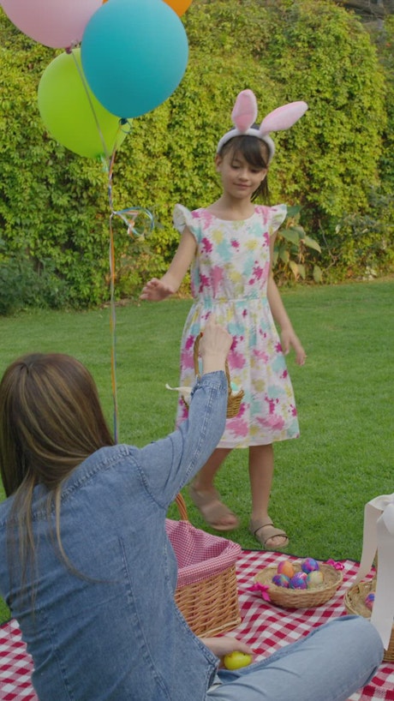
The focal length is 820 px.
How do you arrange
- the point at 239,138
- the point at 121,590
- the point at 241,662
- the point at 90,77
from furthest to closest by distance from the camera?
1. the point at 239,138
2. the point at 90,77
3. the point at 241,662
4. the point at 121,590

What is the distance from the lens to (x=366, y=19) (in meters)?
14.2

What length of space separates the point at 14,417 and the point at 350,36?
9.63 meters

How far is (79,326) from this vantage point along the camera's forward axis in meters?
7.39

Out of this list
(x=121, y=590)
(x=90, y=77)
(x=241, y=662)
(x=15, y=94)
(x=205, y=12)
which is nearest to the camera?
(x=121, y=590)

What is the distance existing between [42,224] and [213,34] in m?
3.26

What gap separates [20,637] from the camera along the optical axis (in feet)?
8.25

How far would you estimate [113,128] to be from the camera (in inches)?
120

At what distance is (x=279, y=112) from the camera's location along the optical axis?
3074 mm

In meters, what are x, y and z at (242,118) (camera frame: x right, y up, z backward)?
(0.17, 0.86, -3.04)

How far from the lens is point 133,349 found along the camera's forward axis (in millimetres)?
6441

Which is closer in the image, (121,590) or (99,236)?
(121,590)

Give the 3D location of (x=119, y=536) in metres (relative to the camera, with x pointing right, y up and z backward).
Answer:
(-0.14, -0.34, -1.50)

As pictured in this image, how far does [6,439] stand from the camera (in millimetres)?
1573

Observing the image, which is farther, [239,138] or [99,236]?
[99,236]

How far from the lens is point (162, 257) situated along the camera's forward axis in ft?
28.9

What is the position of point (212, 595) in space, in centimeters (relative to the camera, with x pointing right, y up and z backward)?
(5, -71, -240)

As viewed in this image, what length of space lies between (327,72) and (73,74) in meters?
7.51

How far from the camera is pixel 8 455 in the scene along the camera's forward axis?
158cm

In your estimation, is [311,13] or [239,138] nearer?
[239,138]

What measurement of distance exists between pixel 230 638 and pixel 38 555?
36.0 inches

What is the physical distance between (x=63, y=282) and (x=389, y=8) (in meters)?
8.98

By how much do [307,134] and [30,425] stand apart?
28.9 ft
